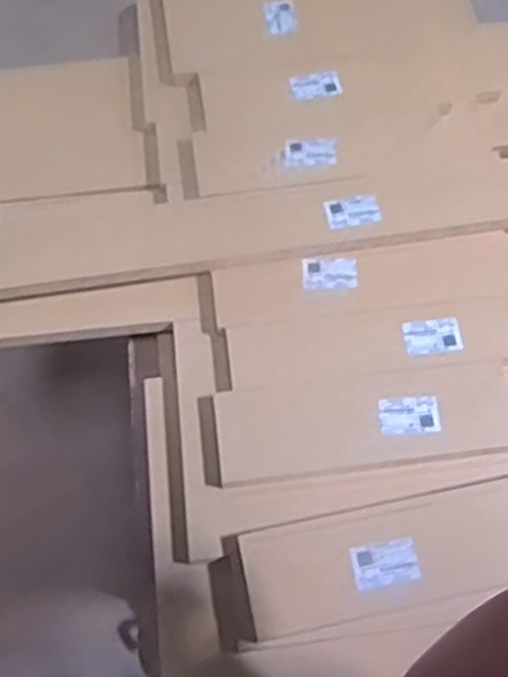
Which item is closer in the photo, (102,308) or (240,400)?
(240,400)

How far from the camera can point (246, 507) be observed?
689 mm

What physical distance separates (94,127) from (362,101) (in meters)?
0.33

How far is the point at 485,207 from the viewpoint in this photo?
33.28 inches

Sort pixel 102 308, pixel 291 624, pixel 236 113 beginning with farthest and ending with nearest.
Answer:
pixel 236 113
pixel 102 308
pixel 291 624

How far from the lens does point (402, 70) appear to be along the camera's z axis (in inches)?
36.97

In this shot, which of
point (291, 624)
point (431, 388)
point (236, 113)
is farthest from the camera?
point (236, 113)

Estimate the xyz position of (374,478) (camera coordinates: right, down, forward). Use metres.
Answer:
(0.116, 0.135, 0.692)

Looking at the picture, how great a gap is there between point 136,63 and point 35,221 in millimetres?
259

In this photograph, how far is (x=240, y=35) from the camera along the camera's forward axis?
0.98 m

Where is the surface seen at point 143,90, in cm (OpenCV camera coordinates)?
(-13.0, -29.6, 96.0)

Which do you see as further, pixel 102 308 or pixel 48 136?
pixel 48 136

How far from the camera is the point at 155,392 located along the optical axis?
2.583 ft

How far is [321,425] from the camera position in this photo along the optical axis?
72.8 cm

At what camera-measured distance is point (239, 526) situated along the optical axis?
0.68m

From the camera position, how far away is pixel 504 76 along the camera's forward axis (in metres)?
0.94

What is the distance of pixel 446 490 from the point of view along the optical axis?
26.62 inches

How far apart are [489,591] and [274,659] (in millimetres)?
203

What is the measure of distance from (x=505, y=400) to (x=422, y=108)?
15.26 inches

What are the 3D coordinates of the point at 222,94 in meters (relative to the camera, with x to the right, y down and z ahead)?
(-0.034, -0.286, 0.934)

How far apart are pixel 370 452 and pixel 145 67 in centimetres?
56.5

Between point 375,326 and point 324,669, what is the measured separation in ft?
1.14

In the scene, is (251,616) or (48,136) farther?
(48,136)
